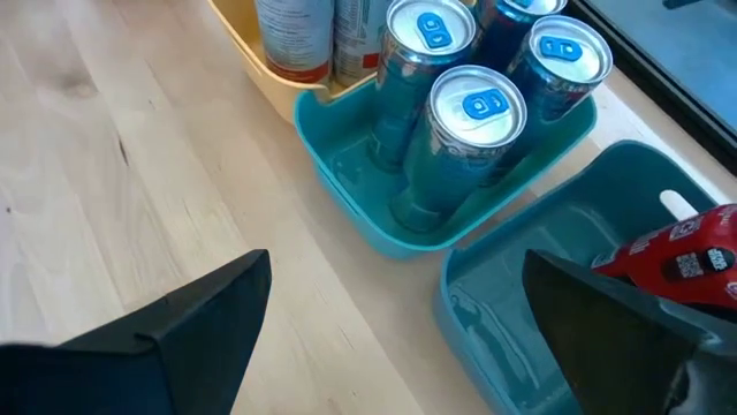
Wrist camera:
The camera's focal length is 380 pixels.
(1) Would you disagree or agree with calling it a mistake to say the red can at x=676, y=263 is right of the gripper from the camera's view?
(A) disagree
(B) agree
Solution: A
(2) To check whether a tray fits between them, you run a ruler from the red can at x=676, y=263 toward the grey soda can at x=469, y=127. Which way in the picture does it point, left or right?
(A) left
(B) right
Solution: A
